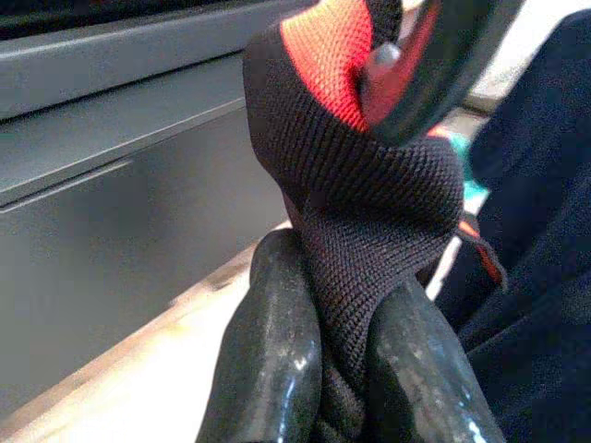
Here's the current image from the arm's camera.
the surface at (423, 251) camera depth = 2.5 in
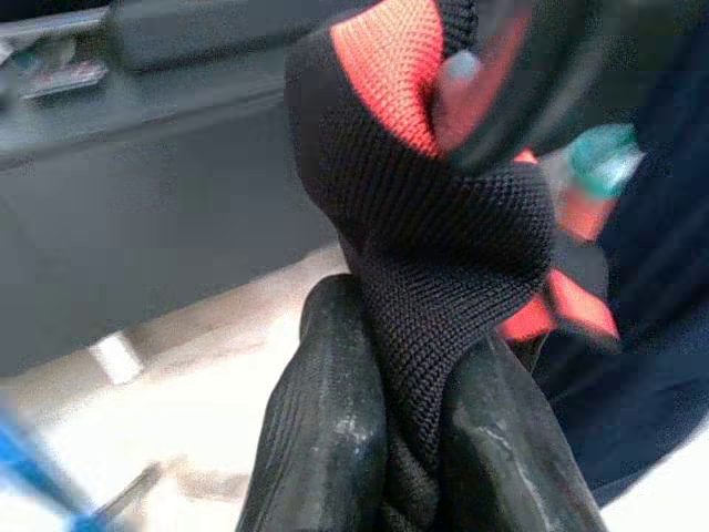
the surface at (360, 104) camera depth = 2.4 in
